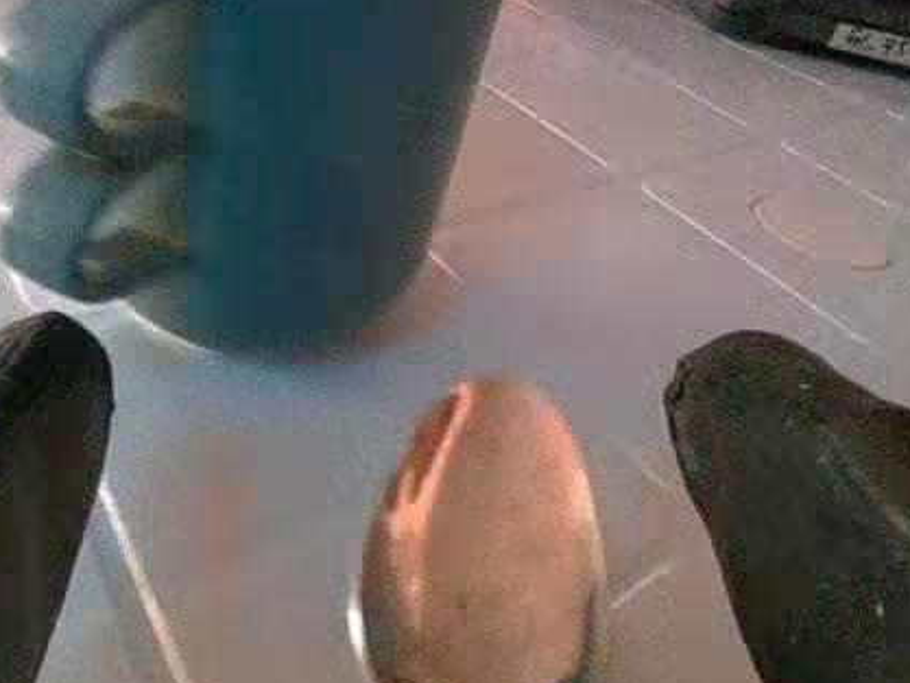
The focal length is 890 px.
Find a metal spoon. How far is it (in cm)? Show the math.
Position in the image: (485, 568)
Opposite edges: (357, 592), (598, 632)
Size in pixels = √((598 − 357)² + (632 − 592)²) = 244 px
True size ≈ 3.6 cm
Depth = focal length × true size ÷ size in pixels = 890 × 3.6 ÷ 244 = 13.1 cm
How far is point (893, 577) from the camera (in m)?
0.066
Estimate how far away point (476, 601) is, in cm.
12.7
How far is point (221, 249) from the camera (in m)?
0.164
